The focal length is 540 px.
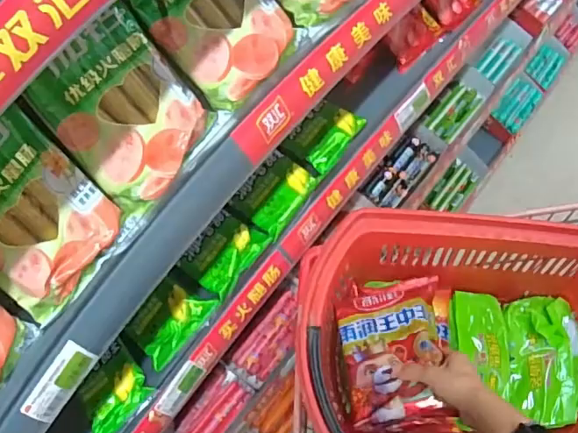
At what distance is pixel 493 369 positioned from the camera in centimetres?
73.0

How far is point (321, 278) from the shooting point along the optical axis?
0.648 m

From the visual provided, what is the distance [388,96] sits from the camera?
76.0 centimetres

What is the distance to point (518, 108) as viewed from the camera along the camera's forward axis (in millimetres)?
1286

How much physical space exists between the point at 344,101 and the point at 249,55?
310 millimetres

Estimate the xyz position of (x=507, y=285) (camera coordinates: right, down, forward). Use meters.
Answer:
(0.327, 0.096, 0.759)

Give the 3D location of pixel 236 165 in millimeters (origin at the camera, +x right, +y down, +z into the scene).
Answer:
(-48, -47, 500)

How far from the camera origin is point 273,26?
0.480 metres

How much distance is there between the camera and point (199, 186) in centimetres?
48.2

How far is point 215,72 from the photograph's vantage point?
0.463 m

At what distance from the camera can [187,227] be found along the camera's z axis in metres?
0.489

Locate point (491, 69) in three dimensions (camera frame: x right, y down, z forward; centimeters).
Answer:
(42.7, -33.1, 108.5)

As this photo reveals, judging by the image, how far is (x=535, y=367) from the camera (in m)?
0.722

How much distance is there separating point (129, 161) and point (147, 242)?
0.073 meters

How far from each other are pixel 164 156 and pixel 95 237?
0.090m
